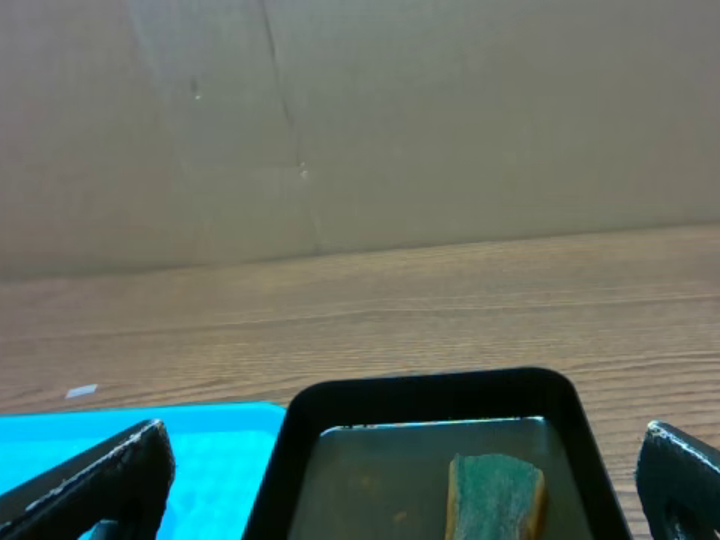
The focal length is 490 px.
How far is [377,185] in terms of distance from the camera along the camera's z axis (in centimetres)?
59.8

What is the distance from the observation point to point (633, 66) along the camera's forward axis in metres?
0.49

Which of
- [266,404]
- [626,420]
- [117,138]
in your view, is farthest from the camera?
[117,138]

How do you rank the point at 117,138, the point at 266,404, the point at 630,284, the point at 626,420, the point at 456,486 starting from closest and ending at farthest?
the point at 456,486
the point at 626,420
the point at 266,404
the point at 630,284
the point at 117,138

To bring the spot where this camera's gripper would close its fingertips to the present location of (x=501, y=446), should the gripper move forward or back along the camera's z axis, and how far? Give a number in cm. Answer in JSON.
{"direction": "forward", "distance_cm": 21.8}

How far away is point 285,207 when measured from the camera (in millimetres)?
630

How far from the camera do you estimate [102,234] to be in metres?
0.69

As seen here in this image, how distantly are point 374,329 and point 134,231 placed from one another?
0.39 metres

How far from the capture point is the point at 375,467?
319 mm

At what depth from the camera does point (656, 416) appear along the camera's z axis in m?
0.31

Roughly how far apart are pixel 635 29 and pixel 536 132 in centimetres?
14.0

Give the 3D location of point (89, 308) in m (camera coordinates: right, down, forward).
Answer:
(-0.331, 0.047, 0.627)

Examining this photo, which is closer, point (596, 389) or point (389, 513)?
point (389, 513)

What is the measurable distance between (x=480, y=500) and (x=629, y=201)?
0.46 meters

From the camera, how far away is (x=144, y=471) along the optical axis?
3.52 inches

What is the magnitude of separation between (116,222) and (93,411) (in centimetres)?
32.1

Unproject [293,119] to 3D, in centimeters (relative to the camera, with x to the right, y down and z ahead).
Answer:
(-7.6, -17.5, 57.4)

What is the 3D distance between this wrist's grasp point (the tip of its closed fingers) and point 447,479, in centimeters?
23.1

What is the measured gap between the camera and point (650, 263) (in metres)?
0.49

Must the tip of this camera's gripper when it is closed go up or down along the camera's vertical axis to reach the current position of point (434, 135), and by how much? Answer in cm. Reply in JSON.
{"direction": "up", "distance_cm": 19.0}

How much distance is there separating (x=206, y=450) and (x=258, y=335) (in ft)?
0.51

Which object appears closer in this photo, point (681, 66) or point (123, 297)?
point (681, 66)

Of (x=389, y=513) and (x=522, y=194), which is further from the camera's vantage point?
(x=522, y=194)

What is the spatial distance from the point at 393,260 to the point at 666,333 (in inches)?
12.39

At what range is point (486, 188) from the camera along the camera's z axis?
1.905 feet

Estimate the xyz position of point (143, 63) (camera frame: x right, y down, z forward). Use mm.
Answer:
(-242, -233, 567)

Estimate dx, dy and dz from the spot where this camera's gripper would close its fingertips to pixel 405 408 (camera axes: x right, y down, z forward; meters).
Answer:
(0.025, 0.063, 0.246)
